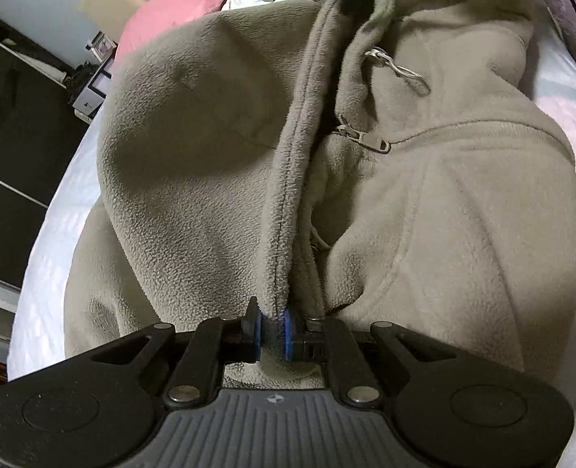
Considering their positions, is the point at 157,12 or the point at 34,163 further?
the point at 34,163

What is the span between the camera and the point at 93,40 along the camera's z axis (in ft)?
4.631

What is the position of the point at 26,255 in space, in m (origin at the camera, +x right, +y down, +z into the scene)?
(-1.975, 0.167, 1.667)

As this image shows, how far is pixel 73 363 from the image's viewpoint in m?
0.060

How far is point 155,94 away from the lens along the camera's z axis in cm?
14.4

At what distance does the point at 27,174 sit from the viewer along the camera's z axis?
1.604 metres

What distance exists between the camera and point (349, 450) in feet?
0.150

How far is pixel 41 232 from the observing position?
102.6 cm

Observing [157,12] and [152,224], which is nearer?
[152,224]

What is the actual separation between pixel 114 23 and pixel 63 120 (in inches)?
39.45

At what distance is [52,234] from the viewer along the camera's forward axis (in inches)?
32.86

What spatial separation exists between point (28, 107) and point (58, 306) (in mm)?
2051

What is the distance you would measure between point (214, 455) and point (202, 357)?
34mm

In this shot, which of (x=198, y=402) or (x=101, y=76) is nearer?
(x=198, y=402)

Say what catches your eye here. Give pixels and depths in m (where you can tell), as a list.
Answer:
- taupe fleece jacket (192, 164)
- metal ring (400, 68)
- pink pillow (188, 9): 0.726 m

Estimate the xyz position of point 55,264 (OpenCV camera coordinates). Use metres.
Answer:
(-0.652, 0.086, 0.670)

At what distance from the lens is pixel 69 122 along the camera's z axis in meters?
1.791

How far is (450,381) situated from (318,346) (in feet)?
0.149
